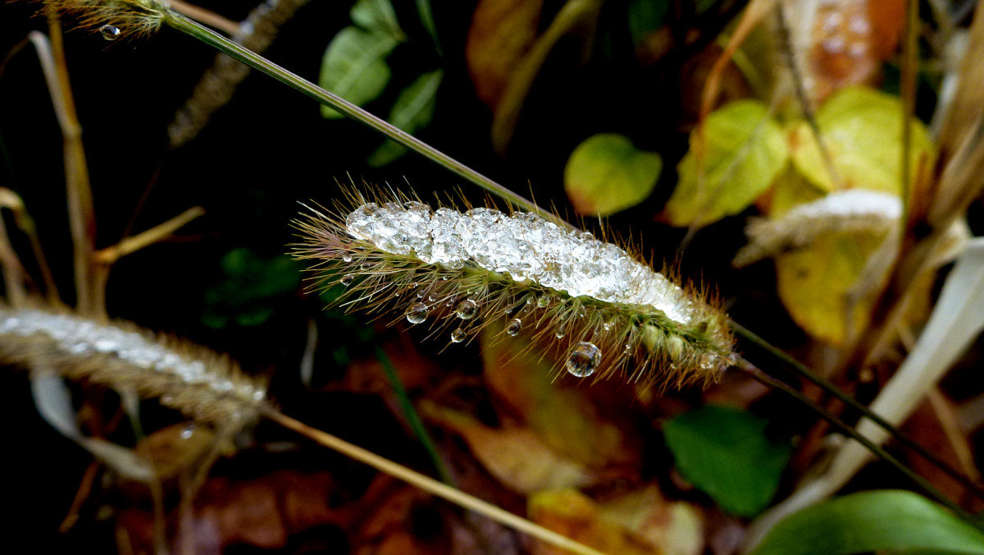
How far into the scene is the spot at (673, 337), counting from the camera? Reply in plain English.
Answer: The distance between the camera and the spot at (673, 337) comes out to 6.8 cm.
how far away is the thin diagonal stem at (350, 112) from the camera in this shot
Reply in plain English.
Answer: The distance between the camera and the thin diagonal stem at (350, 112) comes out to 6.2 cm.
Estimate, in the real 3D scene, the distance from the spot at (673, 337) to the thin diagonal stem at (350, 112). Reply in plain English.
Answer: The vector from the spot at (673, 337) to the thin diagonal stem at (350, 112) has a length of 4.2 cm.
